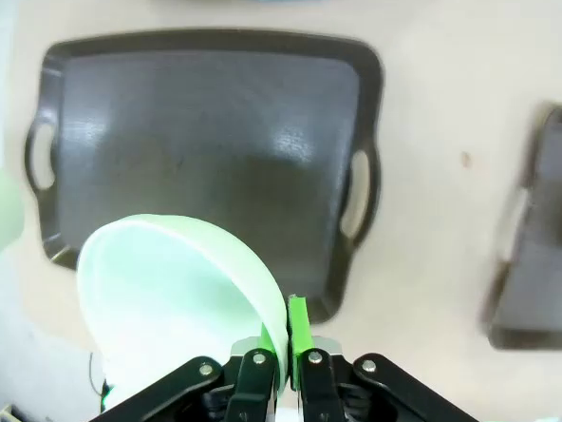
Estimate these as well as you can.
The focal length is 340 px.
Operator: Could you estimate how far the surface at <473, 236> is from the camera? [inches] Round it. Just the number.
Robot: 13
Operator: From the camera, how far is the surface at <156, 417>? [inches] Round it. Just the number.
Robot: 3
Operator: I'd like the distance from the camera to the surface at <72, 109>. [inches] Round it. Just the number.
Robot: 14
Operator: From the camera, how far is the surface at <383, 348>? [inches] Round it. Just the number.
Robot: 15
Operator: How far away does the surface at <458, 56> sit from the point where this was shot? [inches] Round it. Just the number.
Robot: 11
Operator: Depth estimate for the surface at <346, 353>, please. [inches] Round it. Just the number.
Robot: 15
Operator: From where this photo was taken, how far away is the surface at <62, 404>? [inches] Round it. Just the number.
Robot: 73
